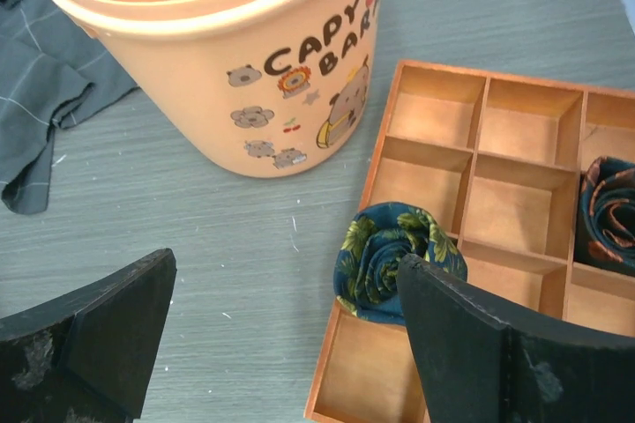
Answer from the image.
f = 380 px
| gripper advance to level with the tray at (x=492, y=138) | 23.0 centimetres. |
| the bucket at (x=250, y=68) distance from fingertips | 13.6 centimetres. |
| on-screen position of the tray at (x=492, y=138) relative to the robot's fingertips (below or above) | Above. |
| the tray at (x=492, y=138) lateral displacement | Right 21.1 centimetres. |
